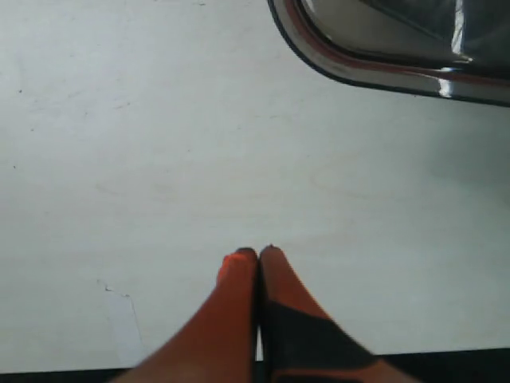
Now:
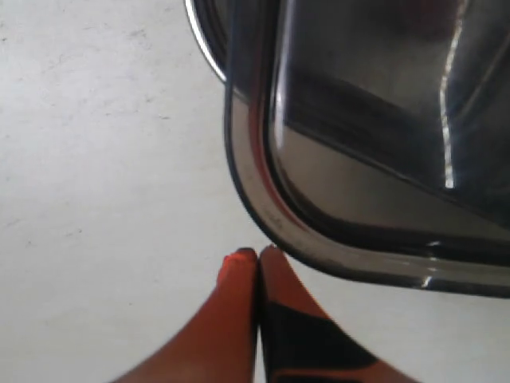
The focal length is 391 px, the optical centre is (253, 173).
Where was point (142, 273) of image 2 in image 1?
[187, 144]
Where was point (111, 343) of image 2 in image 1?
[160, 206]
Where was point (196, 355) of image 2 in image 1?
on the gripper
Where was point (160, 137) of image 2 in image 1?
[206, 23]
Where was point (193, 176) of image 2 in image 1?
[232, 59]
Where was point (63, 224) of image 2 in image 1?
[124, 99]
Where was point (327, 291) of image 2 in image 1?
[338, 163]
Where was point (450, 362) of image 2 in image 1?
[439, 228]
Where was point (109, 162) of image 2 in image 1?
[164, 44]
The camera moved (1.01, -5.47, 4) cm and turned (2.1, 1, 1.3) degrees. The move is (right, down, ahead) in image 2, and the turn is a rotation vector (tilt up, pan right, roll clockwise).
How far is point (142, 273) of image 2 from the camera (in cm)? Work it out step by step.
Same point in image 1: (187, 144)
Lens distortion: small
With the camera's turn undone = (187, 144) rotated by (-2.1, -1, -1.3) degrees = (180, 160)
Shift in y = 160 - 273 = -113 px
Pixels from centre = 160 - 173 = -13 px
Depth = (focal length * move down - pixels from centre * move ahead) / shift = (391 * (-5.47) - (-13) * 4) / (-113) = (-2138.77 - (-52)) / (-113) = -2086.77 / (-113) = 18.5 cm
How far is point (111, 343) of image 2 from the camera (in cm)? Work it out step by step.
Same point in image 1: (160, 206)
Lens distortion: small
With the camera's turn undone = (160, 206) rotated by (-2.1, -1, -1.3) degrees = (153, 223)
Shift in y = 223 - 343 = -120 px
Pixels from centre = 223 - 173 = 50 px
Depth = (focal length * move down - pixels from centre * move ahead) / shift = (391 * (-5.47) - 50 * 4) / (-120) = (-2138.77 - 200) / (-120) = -2338.77 / (-120) = 19.5 cm
